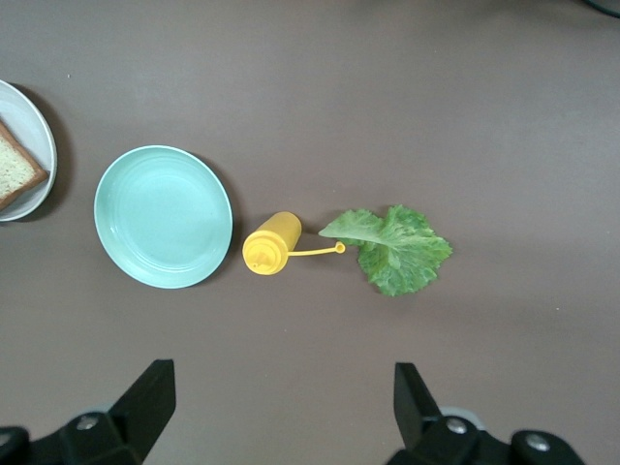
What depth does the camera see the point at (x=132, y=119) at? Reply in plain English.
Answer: The point at (x=132, y=119) is at a depth of 51.3 cm.
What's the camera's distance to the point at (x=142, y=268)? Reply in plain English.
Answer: The camera sees the point at (x=142, y=268) at a depth of 54.1 cm.
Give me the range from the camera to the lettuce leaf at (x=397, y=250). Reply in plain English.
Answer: Seen from the camera, the lettuce leaf at (x=397, y=250) lies at a depth of 49.3 cm.
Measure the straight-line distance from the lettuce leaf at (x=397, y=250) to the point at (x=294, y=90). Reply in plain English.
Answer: The lettuce leaf at (x=397, y=250) and the point at (x=294, y=90) are 24.7 cm apart.
